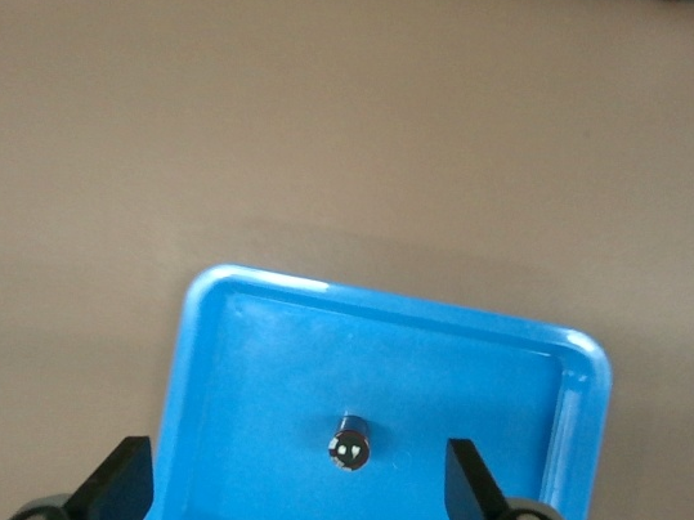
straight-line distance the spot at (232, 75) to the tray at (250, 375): 26.1 cm.
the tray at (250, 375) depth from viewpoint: 41.8 cm.
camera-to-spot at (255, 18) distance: 44.1 cm.
